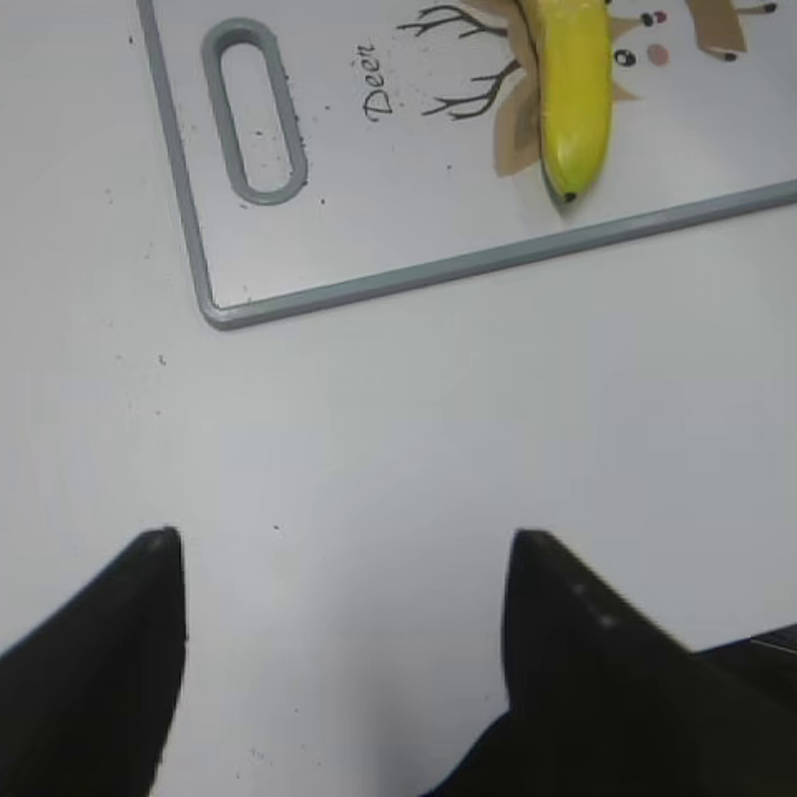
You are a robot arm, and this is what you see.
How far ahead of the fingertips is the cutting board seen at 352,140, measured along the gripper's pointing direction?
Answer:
about 321 mm
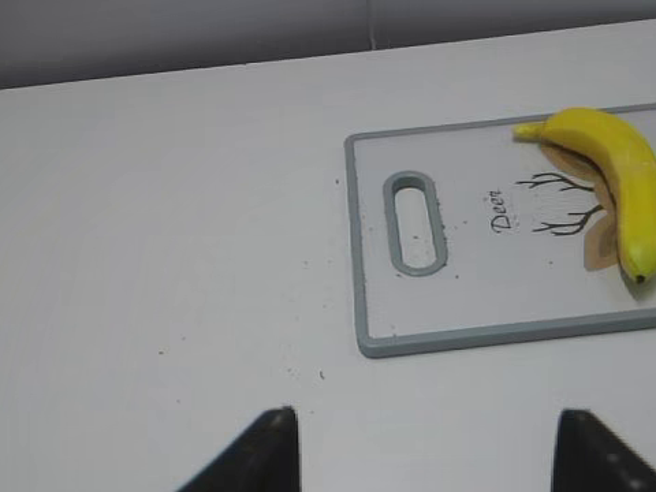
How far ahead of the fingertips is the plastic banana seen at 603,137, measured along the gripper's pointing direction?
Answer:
about 400 mm
